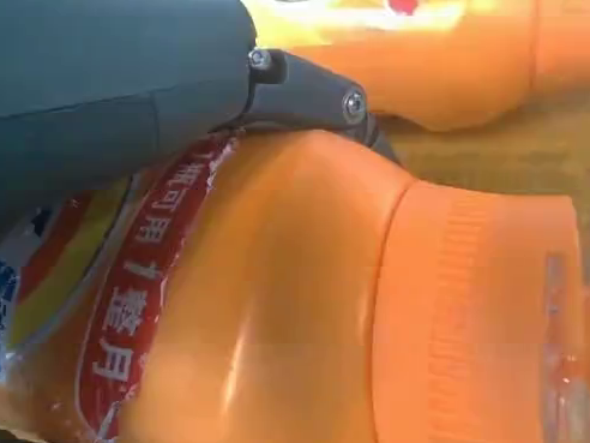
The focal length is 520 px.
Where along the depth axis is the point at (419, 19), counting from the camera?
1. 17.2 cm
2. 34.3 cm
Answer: 1. 17.2 cm
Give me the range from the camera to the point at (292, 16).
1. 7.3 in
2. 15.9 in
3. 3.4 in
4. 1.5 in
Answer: 1. 7.3 in
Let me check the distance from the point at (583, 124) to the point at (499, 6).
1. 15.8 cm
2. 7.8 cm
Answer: 2. 7.8 cm
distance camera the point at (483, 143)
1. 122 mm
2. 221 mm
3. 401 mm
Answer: 2. 221 mm
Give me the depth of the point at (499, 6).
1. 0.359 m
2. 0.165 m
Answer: 2. 0.165 m
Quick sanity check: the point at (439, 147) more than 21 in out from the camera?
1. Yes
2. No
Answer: 2. No
